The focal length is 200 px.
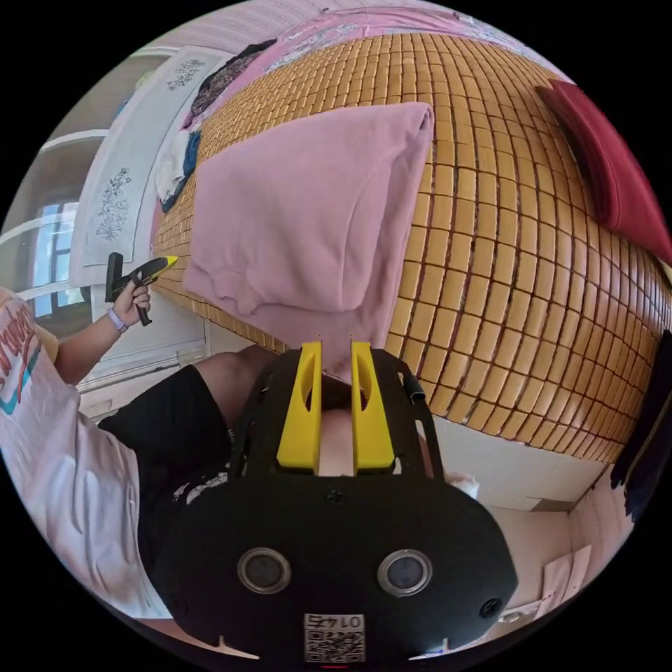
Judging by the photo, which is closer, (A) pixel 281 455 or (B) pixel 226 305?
(A) pixel 281 455

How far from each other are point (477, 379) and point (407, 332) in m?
0.085

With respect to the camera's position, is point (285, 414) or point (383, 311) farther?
point (383, 311)

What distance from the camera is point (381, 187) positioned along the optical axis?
15.3 cm

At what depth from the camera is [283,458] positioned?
0.191 ft

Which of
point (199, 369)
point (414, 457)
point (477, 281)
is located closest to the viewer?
point (414, 457)

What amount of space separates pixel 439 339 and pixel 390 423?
0.132 meters

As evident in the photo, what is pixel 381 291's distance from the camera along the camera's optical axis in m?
0.182

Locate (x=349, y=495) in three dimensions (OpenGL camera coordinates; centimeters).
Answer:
(0.3, -4.2, -4.4)

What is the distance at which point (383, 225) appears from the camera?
16.9 centimetres

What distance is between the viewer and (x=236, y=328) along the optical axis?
32.0 centimetres

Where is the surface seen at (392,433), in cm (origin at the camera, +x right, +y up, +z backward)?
(2.0, -3.4, -6.6)

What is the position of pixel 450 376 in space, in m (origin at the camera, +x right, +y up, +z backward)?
(0.111, -0.033, -0.172)

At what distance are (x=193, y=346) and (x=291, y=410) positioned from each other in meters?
2.037

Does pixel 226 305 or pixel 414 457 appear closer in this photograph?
pixel 414 457

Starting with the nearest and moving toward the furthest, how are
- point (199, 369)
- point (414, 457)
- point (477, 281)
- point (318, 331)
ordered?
point (414, 457) < point (477, 281) < point (318, 331) < point (199, 369)

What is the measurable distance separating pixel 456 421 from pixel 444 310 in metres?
0.117

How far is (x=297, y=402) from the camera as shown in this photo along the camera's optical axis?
77mm

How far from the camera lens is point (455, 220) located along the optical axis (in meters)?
0.142

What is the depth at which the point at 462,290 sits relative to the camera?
153 mm

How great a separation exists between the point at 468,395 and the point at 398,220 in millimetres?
182

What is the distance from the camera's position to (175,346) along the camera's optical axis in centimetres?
140.0

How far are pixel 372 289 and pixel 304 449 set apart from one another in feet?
0.530
